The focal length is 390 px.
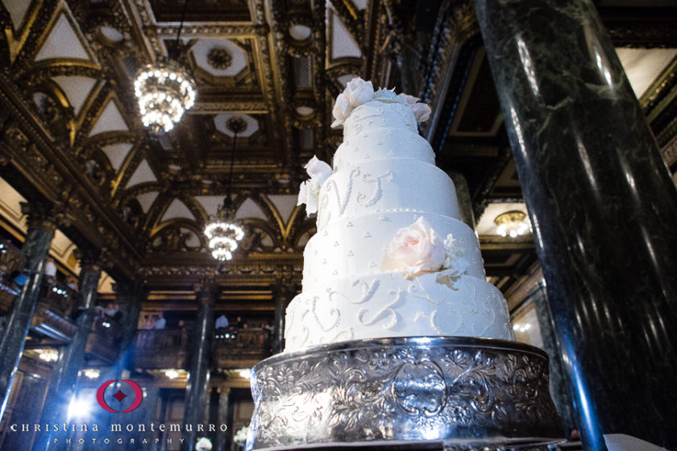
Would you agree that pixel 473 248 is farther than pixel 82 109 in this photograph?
No

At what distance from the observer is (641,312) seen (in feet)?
4.95

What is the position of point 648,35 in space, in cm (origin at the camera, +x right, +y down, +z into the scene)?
(419, -257, 523)

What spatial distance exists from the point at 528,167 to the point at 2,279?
9.60m

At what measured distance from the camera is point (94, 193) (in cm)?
1130

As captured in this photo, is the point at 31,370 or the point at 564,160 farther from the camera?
the point at 31,370

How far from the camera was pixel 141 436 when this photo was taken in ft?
49.5

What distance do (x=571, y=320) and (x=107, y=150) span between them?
42.6ft

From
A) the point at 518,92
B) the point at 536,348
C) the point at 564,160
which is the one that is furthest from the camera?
the point at 518,92

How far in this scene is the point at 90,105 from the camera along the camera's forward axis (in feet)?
33.8

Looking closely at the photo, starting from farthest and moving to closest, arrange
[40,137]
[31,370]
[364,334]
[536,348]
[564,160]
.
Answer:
[31,370], [40,137], [564,160], [364,334], [536,348]

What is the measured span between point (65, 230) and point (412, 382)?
39.8 feet

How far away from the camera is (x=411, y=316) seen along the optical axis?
1.56m

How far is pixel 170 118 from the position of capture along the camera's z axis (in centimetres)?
667

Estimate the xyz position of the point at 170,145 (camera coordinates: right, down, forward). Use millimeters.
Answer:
(-5571, -2659, 12828)

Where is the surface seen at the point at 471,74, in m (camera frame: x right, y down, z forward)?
(1.92, -2.19, 5.60)

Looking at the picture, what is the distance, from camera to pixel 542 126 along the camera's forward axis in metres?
2.06

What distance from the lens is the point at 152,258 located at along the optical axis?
14859 mm

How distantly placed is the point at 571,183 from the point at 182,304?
57.9 ft

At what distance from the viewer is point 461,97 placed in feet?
19.3

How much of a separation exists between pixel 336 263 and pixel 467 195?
5.36 metres

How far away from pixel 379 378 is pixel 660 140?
8147mm

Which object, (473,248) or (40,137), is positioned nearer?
(473,248)
